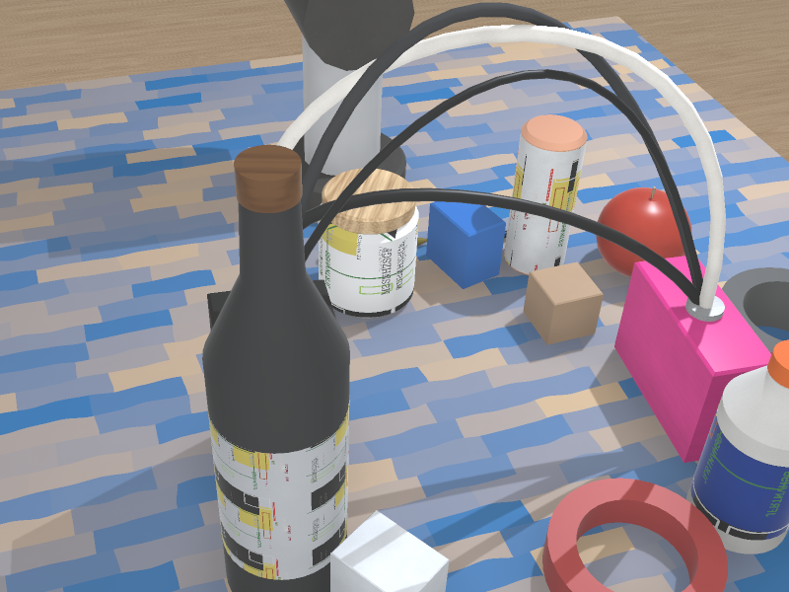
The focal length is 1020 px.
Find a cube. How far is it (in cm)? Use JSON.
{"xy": [562, 303], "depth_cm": 78.9}
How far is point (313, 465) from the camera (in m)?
0.535
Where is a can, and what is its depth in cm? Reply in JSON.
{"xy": [544, 184], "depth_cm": 81.6}
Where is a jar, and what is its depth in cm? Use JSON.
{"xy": [369, 249], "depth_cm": 77.8}
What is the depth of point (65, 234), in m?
0.902
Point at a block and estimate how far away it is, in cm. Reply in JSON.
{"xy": [466, 241], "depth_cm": 83.2}
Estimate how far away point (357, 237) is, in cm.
77.6
